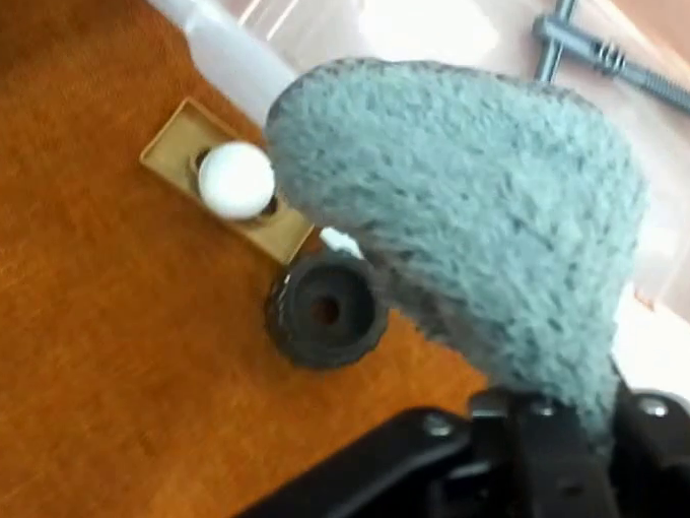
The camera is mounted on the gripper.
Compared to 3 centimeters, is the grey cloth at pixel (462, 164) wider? Yes
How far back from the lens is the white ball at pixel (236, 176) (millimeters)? That's 344 millimeters.
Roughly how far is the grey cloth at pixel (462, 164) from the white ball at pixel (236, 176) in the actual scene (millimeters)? Straight line: 230 millimeters.
